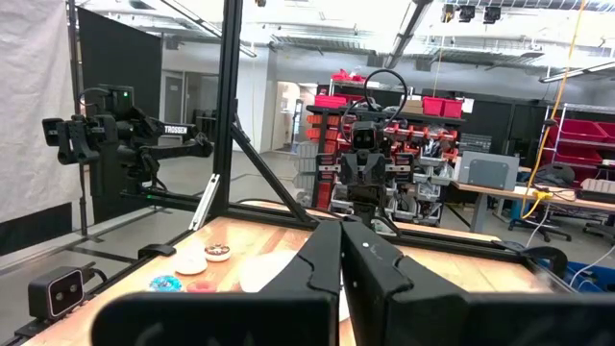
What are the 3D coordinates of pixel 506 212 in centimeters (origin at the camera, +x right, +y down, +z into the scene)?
(226.4, 44.6, 353.5)

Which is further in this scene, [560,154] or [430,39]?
[430,39]

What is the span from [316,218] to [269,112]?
4206 millimetres

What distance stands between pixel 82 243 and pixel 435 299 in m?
2.939

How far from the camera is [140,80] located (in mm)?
2676

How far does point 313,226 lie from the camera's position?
29.87 inches

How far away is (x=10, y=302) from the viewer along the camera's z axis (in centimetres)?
165.0

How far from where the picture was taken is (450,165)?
2198mm

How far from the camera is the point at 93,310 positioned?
15.46 inches

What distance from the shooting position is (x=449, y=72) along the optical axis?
4.408m

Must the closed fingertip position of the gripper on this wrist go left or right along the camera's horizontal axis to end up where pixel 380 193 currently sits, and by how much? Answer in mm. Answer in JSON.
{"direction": "right", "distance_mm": 150}

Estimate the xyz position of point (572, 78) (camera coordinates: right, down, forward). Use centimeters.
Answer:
(362.1, -131.7, 424.0)

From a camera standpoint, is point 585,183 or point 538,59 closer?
point 585,183

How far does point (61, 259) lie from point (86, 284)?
221.5 cm

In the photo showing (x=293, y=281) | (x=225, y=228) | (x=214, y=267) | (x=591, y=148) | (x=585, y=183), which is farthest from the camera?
(x=591, y=148)

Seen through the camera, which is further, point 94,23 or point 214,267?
point 94,23

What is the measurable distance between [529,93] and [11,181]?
553.8 cm

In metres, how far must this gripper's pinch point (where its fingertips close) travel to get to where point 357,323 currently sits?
0.035

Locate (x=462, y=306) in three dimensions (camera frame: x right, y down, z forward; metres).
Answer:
(0.018, 0.015, 0.036)

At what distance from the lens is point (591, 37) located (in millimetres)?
3712

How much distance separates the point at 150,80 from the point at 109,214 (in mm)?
1253

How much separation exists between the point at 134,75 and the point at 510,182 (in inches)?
118.20

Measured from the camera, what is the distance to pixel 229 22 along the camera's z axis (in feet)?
2.359

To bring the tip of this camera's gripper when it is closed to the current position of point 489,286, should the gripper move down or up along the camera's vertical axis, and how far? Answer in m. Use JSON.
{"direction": "down", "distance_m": 0.189}

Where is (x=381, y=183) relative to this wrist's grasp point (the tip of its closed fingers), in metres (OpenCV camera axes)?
(0.122, -0.002, 0.465)

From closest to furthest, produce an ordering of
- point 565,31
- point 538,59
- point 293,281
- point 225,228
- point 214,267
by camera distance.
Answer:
point 293,281 → point 214,267 → point 225,228 → point 565,31 → point 538,59

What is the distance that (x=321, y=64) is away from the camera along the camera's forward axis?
187.26 inches
